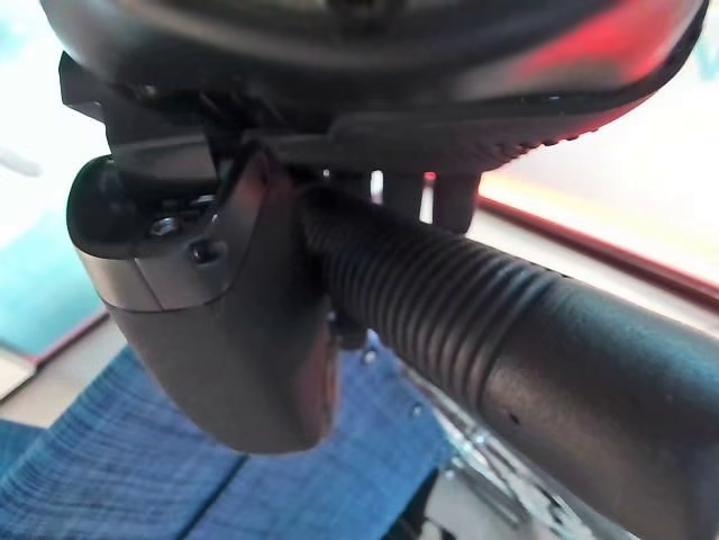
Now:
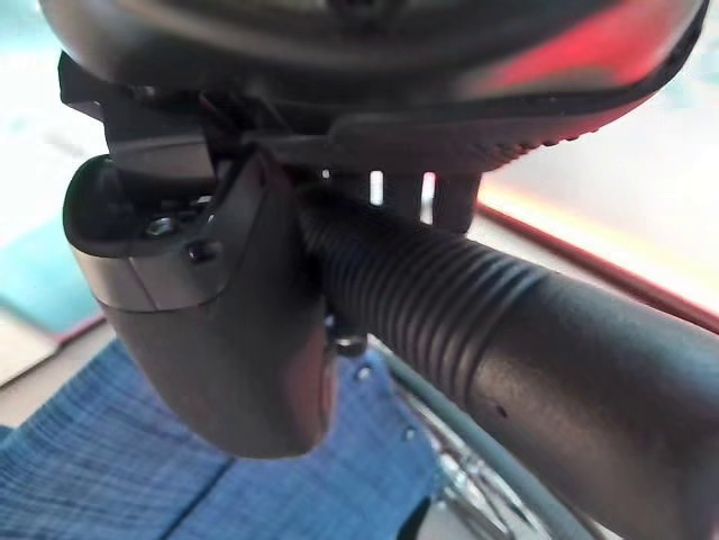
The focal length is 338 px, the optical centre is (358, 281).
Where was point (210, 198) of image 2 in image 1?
on the gripper
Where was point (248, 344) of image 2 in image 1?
on the gripper
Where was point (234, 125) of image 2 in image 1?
on the gripper
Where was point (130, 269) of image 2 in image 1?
on the gripper
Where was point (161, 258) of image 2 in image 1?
on the gripper
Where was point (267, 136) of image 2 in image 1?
on the gripper
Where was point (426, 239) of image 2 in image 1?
on the gripper
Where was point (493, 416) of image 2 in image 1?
on the gripper
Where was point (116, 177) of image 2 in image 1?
on the gripper
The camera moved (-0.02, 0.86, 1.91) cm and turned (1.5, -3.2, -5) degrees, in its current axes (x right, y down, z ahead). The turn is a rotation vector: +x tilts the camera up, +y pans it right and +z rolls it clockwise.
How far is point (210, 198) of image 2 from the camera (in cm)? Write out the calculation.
Match in image 1: it moves with the camera, so can't triangulate
Depth by eye ≈ 5.8 cm
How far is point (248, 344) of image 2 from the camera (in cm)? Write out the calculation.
Match in image 1: it moves with the camera, so can't triangulate
Depth by eye ≈ 6.6 cm
